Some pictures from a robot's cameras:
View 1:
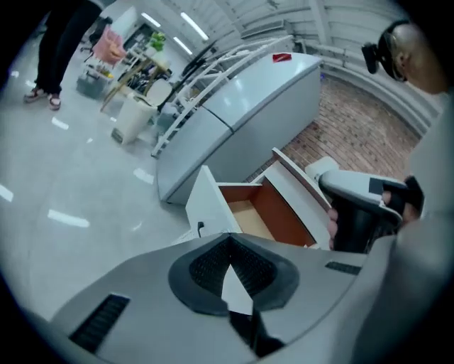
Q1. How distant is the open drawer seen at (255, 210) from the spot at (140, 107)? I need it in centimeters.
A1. 100.2

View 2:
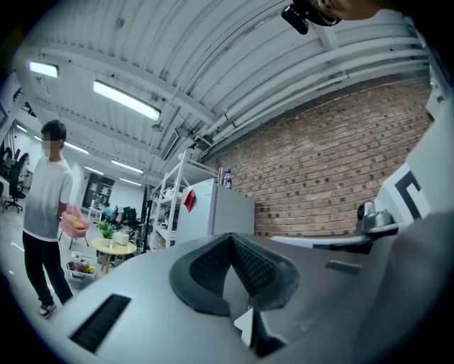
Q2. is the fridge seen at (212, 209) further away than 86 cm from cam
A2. No.

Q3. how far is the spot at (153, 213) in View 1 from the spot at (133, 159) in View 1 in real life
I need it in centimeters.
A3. 50.1

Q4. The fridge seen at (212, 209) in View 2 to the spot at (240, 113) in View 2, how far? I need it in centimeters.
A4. 140.9

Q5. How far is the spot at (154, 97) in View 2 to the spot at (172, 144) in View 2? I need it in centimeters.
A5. 96.6

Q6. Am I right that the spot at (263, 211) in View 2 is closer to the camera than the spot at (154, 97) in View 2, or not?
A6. Yes.

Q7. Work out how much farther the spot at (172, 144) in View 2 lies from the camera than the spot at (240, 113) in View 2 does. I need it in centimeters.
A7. 61.4

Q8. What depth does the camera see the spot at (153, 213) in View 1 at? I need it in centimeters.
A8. 59.1

